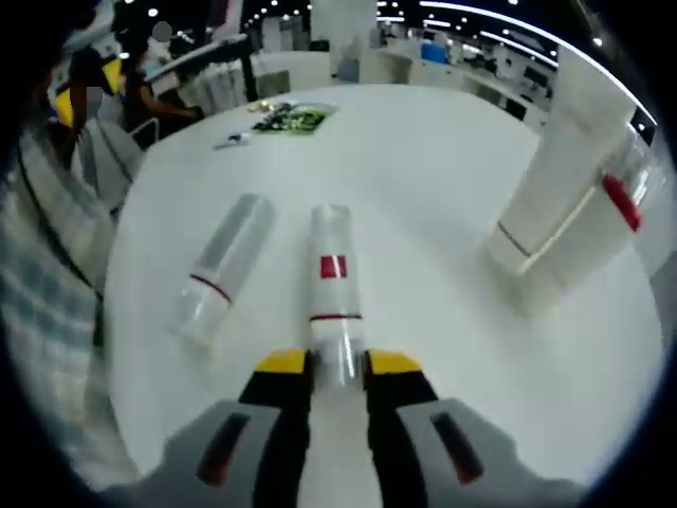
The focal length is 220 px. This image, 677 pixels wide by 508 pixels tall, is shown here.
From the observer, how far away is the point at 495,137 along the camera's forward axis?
13.31 inches

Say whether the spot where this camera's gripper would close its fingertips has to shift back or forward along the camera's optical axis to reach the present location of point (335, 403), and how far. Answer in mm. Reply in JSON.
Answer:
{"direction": "back", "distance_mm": 23}

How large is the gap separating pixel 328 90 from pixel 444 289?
0.525 m

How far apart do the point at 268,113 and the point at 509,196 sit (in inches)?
16.43

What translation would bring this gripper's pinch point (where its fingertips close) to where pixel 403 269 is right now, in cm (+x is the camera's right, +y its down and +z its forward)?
(3.6, -4.3, 2.8)

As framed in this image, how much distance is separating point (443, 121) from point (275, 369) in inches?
18.41

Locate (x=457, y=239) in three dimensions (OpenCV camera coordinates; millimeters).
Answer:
(103, -11, 172)

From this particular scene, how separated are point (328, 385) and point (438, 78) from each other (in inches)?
112.37

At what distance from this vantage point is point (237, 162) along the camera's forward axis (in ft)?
0.793

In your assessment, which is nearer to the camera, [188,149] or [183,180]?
[183,180]

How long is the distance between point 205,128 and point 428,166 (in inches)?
16.19

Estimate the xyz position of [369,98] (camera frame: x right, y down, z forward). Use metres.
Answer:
(0.068, -0.334, 0.395)

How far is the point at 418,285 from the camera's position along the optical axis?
14.8 cm

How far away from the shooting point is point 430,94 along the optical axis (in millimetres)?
485

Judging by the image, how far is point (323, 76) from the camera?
150.5 centimetres

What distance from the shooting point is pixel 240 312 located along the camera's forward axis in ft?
0.445

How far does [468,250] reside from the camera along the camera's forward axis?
166 mm

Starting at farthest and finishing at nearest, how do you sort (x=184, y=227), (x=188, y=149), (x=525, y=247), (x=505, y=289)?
(x=188, y=149), (x=184, y=227), (x=505, y=289), (x=525, y=247)

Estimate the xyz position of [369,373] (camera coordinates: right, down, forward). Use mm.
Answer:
(13, 50, 82)

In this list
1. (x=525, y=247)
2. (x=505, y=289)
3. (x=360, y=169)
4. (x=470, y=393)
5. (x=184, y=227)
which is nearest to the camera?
(x=470, y=393)

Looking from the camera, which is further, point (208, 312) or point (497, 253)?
point (497, 253)

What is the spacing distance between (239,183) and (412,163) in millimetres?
198

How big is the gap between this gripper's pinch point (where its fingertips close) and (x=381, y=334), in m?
0.016

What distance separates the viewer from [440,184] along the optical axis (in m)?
0.216

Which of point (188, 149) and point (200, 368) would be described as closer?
point (200, 368)

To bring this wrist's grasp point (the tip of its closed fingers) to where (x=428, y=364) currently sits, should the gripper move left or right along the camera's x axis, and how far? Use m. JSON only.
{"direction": "right", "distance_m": 0.045}

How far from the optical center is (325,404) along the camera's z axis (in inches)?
4.10
